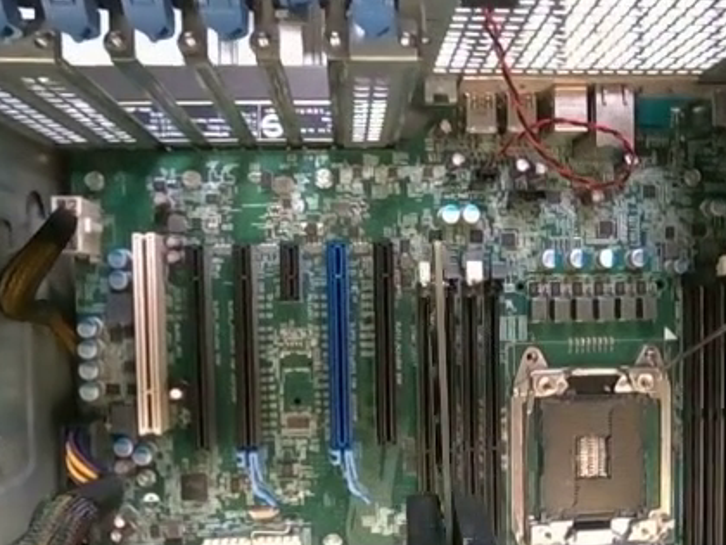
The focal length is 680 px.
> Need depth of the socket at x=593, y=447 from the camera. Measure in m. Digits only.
0.306
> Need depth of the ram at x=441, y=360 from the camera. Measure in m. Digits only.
0.302
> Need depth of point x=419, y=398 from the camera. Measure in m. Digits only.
0.307
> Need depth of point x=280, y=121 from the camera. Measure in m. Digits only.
0.273
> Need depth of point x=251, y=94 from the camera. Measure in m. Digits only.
0.238
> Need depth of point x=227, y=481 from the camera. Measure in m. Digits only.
0.304
